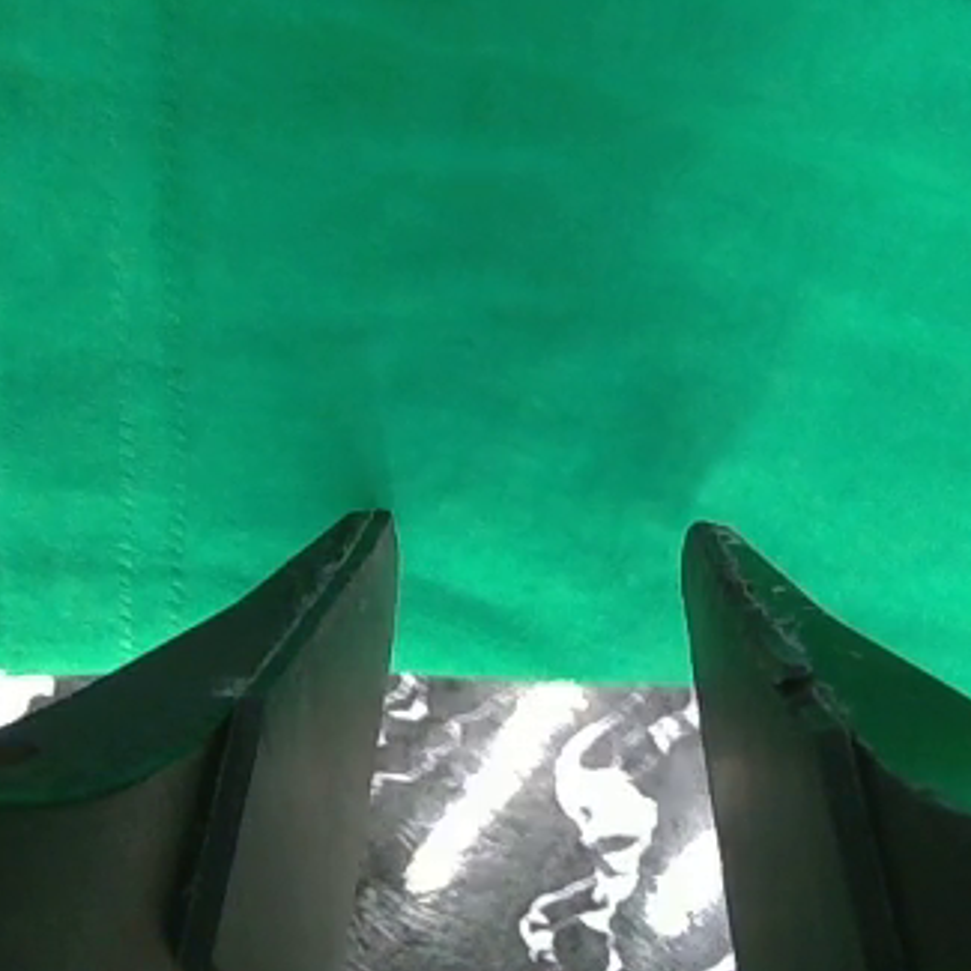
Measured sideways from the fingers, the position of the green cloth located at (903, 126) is 4 cm right.
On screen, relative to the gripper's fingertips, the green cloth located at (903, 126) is higher.
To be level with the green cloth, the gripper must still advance 3 cm.
